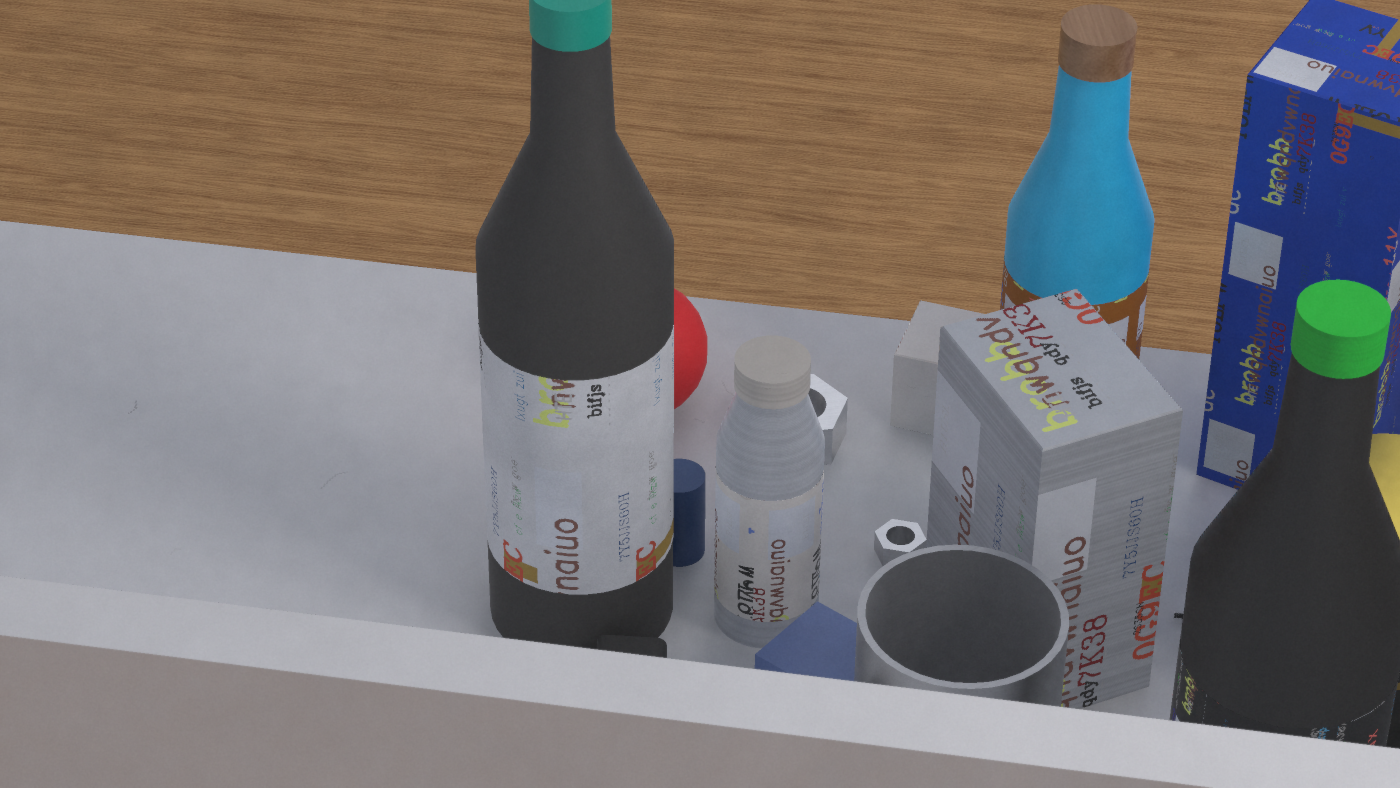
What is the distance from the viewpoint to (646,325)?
132.3 cm

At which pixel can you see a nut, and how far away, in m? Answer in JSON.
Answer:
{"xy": [897, 536], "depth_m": 1.477}

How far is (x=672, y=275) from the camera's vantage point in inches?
52.48

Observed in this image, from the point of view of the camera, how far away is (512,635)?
142.5 centimetres

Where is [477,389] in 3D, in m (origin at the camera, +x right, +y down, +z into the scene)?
(-0.099, -0.002, 1.558)

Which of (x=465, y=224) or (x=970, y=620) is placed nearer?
(x=970, y=620)

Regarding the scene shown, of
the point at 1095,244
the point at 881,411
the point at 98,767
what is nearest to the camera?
the point at 98,767

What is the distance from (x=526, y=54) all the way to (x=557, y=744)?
7.036ft

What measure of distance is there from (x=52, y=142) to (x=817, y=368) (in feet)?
4.564

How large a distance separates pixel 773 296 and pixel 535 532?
1305 mm

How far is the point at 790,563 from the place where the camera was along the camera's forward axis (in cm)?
140.2

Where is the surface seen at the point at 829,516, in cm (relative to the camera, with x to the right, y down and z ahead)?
(5.5, 5.2, 149.3)

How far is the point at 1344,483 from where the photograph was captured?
114.4cm

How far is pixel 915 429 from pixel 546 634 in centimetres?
21.6

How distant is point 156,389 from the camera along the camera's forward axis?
5.106 feet

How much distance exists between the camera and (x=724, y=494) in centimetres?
138.9

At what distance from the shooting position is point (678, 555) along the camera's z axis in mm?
1463

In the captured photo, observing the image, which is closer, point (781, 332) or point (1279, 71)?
point (1279, 71)
